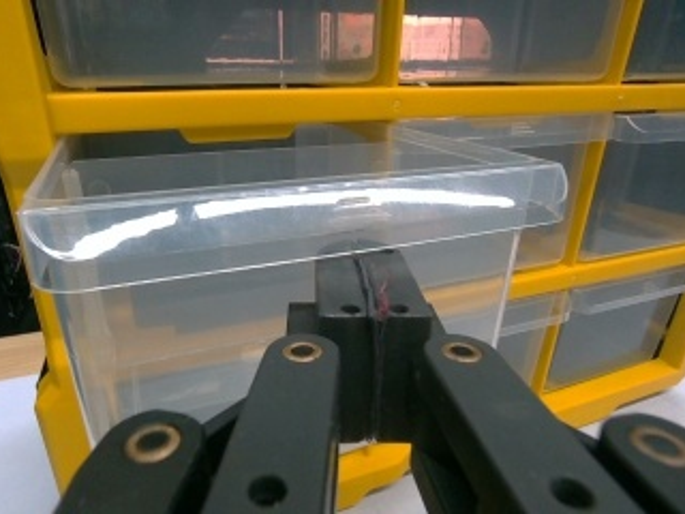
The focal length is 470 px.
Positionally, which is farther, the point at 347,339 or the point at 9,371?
the point at 9,371

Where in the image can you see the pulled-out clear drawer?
(283, 228)

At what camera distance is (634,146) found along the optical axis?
0.823 ft

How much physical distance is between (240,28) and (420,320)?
0.399 feet

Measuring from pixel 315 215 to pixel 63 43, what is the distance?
0.107m

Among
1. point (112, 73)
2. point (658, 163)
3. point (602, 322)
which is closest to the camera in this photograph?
point (112, 73)

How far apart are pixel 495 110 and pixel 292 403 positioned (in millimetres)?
174

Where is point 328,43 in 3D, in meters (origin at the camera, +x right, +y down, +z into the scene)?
(-0.005, -0.077, 0.167)

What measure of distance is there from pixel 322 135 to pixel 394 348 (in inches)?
4.52

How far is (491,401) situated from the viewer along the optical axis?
6.4 cm

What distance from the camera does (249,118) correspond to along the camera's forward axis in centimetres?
15.8

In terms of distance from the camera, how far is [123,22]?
0.454 feet

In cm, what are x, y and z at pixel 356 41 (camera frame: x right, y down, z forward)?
(0.5, -7.9, 17.1)

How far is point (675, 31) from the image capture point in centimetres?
23.4

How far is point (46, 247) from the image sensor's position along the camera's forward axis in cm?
7.2

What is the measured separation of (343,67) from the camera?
17.2 centimetres

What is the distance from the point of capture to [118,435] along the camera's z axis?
0.057 meters

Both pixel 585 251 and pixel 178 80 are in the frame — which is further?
pixel 585 251
